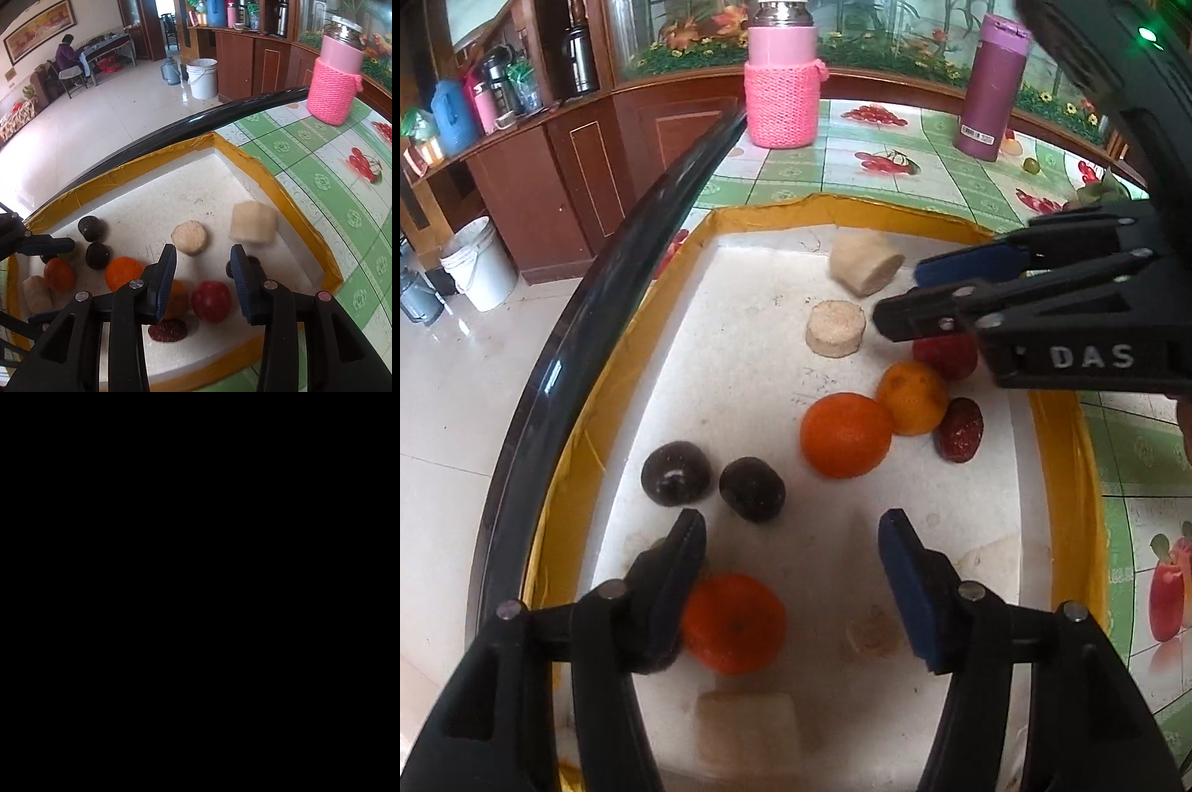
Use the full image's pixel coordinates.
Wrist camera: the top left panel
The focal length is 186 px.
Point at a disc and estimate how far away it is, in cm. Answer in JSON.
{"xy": [188, 237], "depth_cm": 14.6}
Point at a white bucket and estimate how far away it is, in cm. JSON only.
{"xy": [202, 77], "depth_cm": 142.4}
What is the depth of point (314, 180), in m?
0.183
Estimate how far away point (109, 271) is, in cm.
12.4
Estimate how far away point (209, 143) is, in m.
0.194
